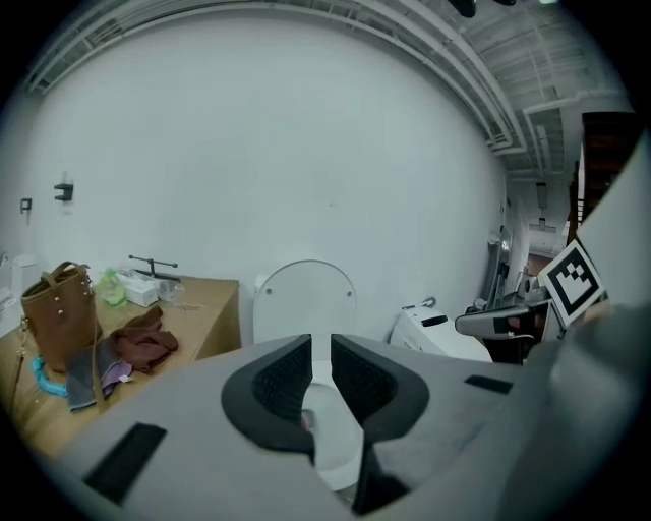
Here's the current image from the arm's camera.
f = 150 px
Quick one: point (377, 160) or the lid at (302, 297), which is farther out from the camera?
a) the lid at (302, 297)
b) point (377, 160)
b) point (377, 160)
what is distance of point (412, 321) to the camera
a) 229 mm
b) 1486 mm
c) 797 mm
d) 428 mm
c) 797 mm
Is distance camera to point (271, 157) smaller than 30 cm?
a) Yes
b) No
b) No
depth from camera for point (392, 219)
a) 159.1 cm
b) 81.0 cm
b) 81.0 cm
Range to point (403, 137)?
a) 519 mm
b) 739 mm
b) 739 mm
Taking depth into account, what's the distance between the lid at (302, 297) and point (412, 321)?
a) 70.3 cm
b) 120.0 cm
a) 70.3 cm
